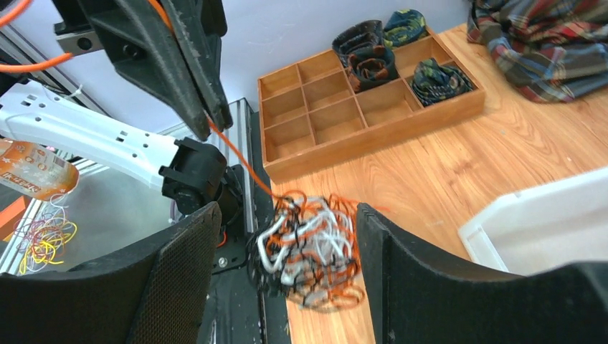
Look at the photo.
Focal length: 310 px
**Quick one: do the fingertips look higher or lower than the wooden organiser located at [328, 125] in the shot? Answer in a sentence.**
In the shot, the fingertips appear lower than the wooden organiser located at [328, 125].

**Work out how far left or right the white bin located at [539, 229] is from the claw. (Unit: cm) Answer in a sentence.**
Lining my fingers up with the white bin located at [539, 229] takes a sideways move of 27.4 cm right.

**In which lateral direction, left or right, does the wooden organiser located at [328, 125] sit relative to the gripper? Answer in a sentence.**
With respect to the fingers, the wooden organiser located at [328, 125] is located on the right.

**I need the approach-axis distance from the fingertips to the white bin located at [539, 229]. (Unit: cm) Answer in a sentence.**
Counting only the direction the gripper points, the white bin located at [539, 229] is ahead of the jaw tips by 9.1 cm.

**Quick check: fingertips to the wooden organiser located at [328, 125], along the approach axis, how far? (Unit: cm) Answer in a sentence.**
The gripper's remaining advance to be level with the wooden organiser located at [328, 125] is 33.8 cm.

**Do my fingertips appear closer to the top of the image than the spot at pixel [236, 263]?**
Yes.

